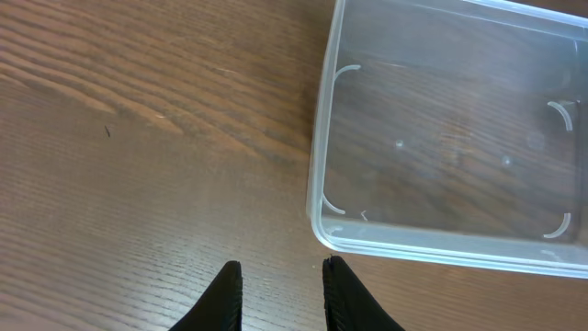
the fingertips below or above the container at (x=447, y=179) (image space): Below
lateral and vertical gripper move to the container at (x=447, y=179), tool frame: Right: 6.1 inches; down: 2.9 inches
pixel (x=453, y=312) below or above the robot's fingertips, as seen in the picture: Below
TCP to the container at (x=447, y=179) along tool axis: 7.6 inches
